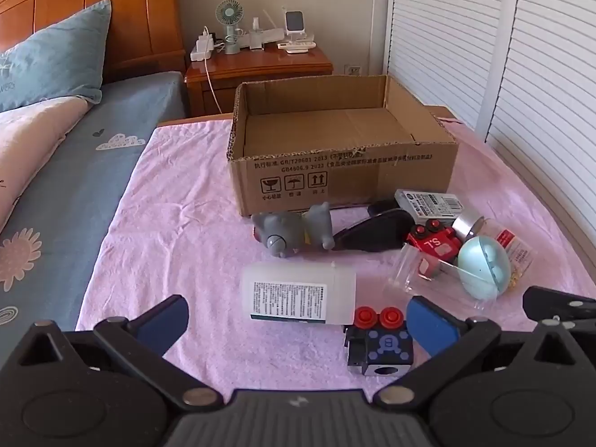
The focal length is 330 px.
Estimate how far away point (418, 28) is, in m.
1.000
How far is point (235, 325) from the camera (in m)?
0.270
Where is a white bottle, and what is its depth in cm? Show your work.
Pixel: (280, 289)
Endpoints: (240, 288), (355, 294)
Apparent size = √((355 - 240)² + (294 - 288)²) = 115 px
Physical size ≈ 8.1 cm
Distance = focal length × physical size / apparent size = 330 × 8.1 / 115 = 23.2 cm
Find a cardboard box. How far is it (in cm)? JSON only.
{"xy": [335, 139], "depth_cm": 46.0}
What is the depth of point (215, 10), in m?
1.111
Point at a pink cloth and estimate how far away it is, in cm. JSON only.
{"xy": [178, 236], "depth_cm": 34.8}
